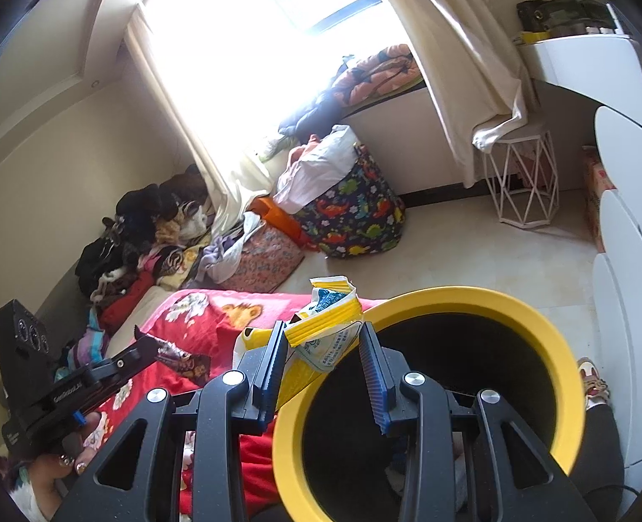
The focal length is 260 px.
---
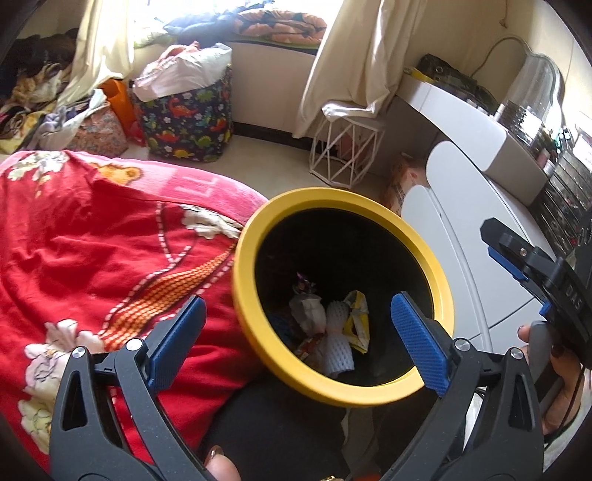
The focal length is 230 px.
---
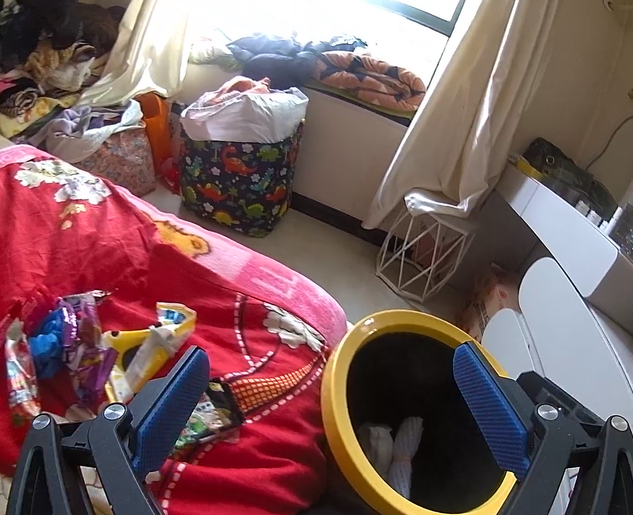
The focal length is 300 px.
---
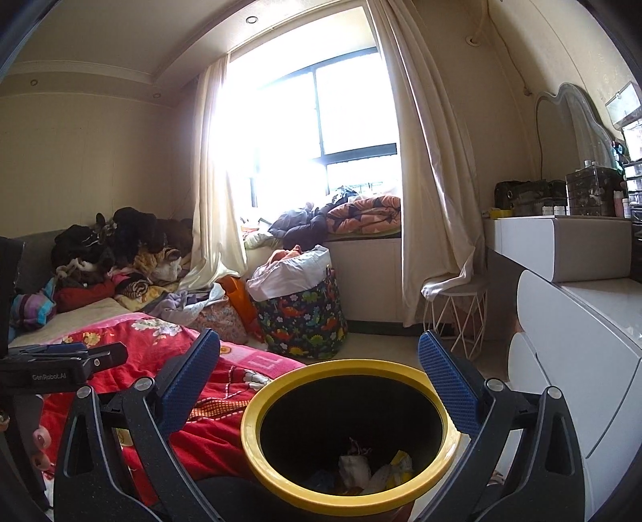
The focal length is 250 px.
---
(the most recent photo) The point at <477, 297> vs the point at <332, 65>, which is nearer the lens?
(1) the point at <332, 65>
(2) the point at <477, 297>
2
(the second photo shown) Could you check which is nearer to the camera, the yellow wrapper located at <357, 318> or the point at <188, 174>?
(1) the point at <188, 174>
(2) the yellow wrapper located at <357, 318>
1
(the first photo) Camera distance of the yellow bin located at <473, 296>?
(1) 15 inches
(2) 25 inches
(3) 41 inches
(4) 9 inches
4
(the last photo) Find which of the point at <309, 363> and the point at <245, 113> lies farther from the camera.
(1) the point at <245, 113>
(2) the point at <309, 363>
1
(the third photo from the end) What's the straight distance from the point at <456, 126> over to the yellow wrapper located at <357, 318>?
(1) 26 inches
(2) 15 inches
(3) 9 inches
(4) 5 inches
1
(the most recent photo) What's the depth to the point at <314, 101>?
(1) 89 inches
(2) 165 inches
1
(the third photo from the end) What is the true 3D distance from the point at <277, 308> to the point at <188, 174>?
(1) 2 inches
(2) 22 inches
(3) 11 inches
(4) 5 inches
3
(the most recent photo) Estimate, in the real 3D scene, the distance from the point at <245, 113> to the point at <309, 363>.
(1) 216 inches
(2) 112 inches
2
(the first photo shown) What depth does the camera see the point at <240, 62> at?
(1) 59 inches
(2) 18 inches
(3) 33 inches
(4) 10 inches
1
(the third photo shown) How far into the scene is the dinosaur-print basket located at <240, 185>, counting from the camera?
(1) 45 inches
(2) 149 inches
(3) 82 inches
1
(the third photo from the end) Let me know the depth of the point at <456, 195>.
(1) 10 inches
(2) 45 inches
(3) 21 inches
3
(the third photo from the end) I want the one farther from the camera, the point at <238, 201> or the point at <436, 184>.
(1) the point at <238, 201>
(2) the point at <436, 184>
2
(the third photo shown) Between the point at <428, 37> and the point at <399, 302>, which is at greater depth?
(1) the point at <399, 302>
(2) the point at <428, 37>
2
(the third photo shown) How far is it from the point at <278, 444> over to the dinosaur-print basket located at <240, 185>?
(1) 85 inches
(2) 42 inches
2
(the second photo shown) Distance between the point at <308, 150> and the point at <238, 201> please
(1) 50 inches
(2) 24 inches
1
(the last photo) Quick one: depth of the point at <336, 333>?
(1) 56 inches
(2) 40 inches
1
